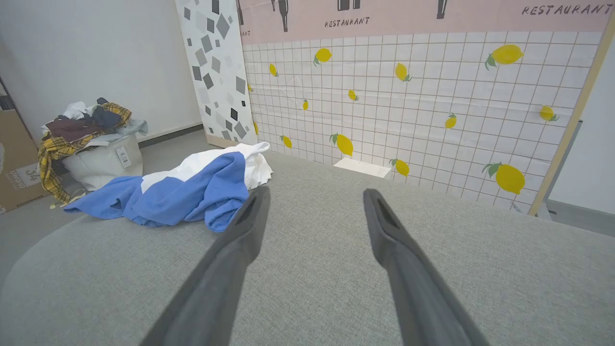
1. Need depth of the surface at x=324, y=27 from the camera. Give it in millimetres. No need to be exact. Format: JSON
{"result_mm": 885}
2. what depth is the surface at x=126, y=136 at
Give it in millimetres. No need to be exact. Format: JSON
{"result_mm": 1245}
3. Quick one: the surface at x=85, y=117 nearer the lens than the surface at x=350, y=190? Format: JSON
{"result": false}
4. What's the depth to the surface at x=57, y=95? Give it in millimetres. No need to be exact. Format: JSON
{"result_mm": 1328}
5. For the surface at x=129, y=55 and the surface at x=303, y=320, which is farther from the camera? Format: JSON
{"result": "surface at x=129, y=55"}
